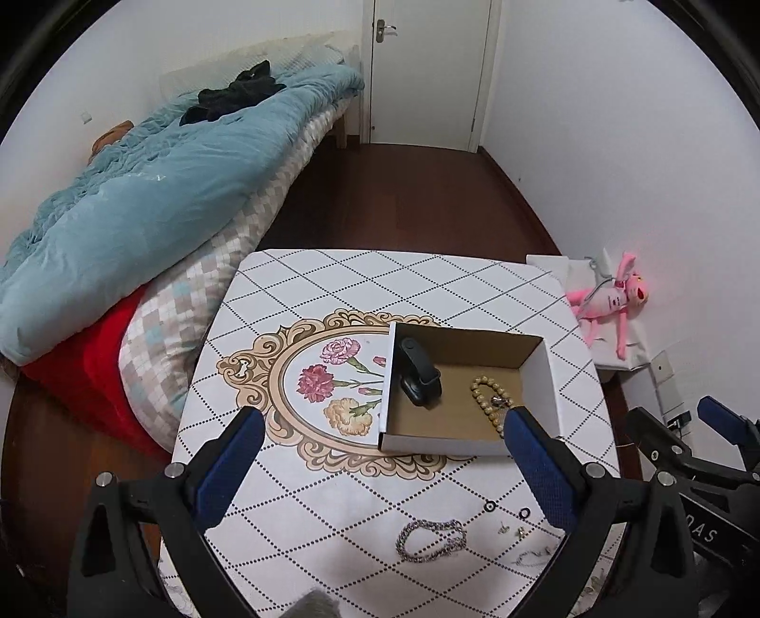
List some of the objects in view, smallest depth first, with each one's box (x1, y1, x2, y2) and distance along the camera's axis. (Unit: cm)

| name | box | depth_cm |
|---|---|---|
| silver chain bracelet | [396, 520, 466, 563] | 21.9 |
| black smartwatch | [396, 337, 442, 406] | 28.7 |
| white cardboard box | [378, 323, 560, 456] | 30.0 |
| pink plush toy | [567, 253, 648, 360] | 60.9 |

